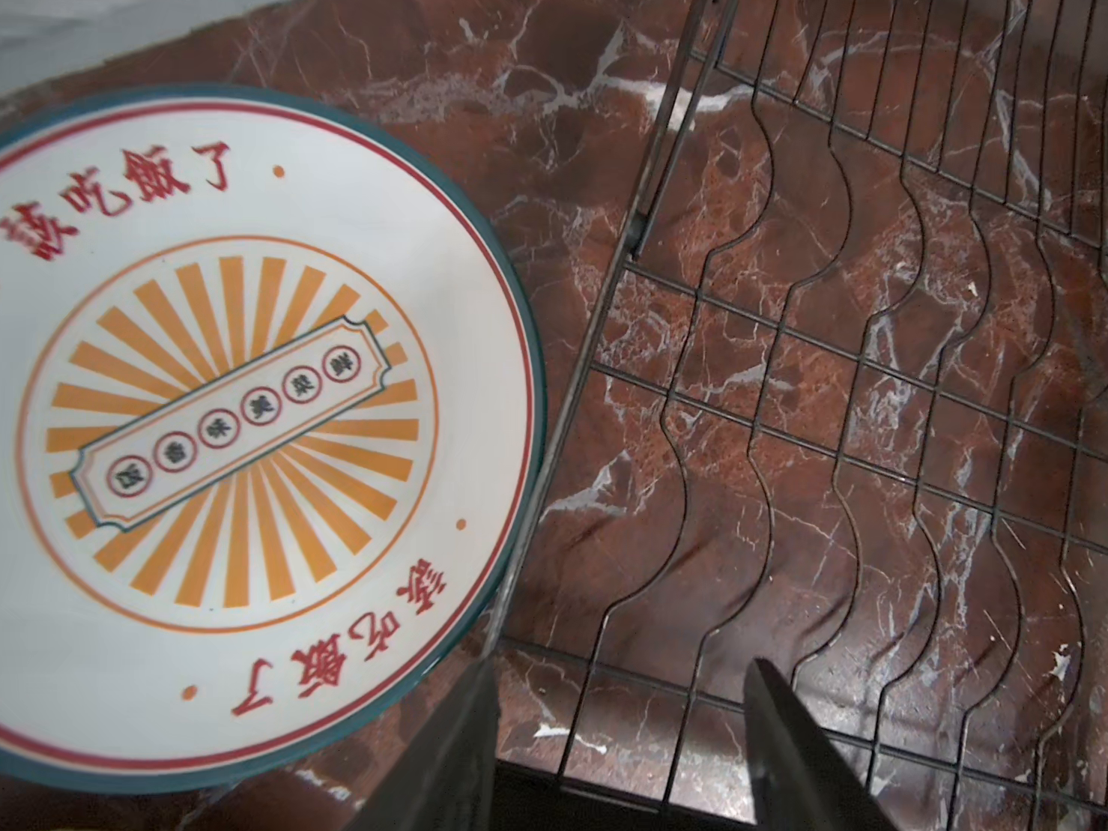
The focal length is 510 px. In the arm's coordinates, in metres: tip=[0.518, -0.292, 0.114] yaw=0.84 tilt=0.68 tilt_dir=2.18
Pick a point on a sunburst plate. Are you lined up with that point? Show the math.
Sunburst plate: at (218, 436)
Going straight down, the gripper lands at: (570, 601)
Error right in the picture: about -0.120 m
Error up in the picture: about 0.055 m
Picture right, in the arm's axes = (cos(yaw), sin(yaw)) = (cos(0.84), sin(0.84)) = (0.667, 0.745)
Picture up, in the arm's axes = (-sin(yaw), cos(yaw)) = (-0.745, 0.667)
Move = error right * picture right + error up * picture up = -0.120 * (0.667, 0.745) + 0.055 * (-0.745, 0.667) = (-0.121, -0.053) m
Target = tip + move = (0.518, -0.292) + (-0.121, -0.053) = (0.397, -0.345) m
Distance to move = sqrt((-0.121)^2 + (-0.053)^2) = 0.132 m
Lined up (within 0.02 m)? 0.132 >= 0.02, so no
